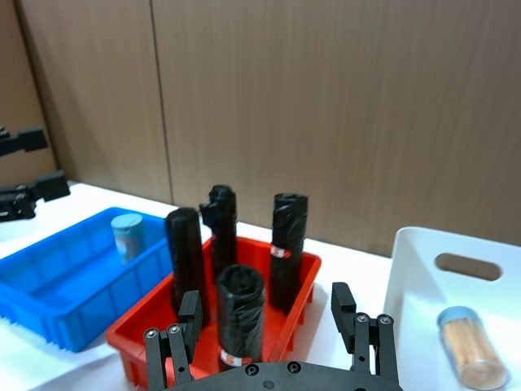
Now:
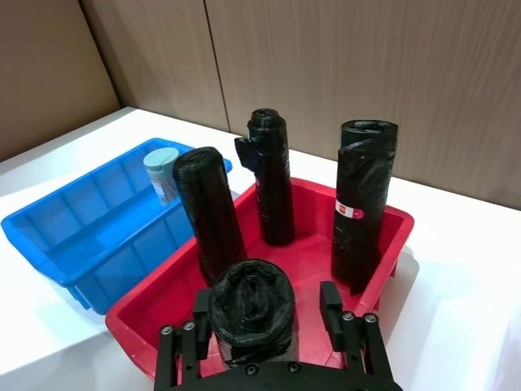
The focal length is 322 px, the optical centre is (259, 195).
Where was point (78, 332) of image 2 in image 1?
[54, 370]
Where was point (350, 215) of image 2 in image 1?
[281, 255]
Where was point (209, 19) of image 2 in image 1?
[165, 116]
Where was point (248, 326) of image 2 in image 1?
[241, 292]
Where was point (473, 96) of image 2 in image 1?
[351, 181]
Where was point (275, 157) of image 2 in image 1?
[228, 218]
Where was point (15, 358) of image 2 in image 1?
out of view
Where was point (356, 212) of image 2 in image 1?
[286, 252]
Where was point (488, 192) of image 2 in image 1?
[368, 245]
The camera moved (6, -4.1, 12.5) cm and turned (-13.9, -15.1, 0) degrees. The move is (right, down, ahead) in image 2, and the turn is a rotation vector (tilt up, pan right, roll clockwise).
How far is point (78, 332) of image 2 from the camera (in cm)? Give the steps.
Match in image 1: (54, 370)
Lens distortion: small
Without the rotation = (54, 370) rotated by (13.9, 15.1, 0) degrees = (170, 266)
Disparity in x = 170 − 78 = 92 px
Pixels from centre = 170 − 259 = -89 px
Depth = (focal length × move right − pixels from centre × move ahead) ÷ disparity = (322 × 6 − (-89) × 12.5) ÷ 92 = (1932 − (-1112.5)) ÷ 92 = 3044.5 ÷ 92 = 33.1 cm
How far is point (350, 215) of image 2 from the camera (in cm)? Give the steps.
Match in image 1: (281, 255)
Lens distortion: small
Without the rotation = (281, 255) rotated by (13.9, 15.1, 0) degrees = (369, 177)
Disparity in y = 177 − 215 = -38 px
Pixels from centre = 177 − 195 = -18 px
Depth = (focal length × move down − pixels from centre × move ahead) ÷ disparity = (322 × (-4.1) − (-18) × 12.5) ÷ (-38) = (-1320.2 − (-225)) ÷ (-38) = -1095.2 ÷ (-38) = 28.8 cm
